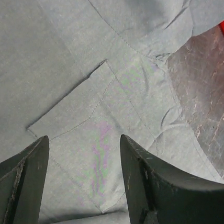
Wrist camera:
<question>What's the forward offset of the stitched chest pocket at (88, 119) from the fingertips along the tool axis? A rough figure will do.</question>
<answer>6cm.</answer>
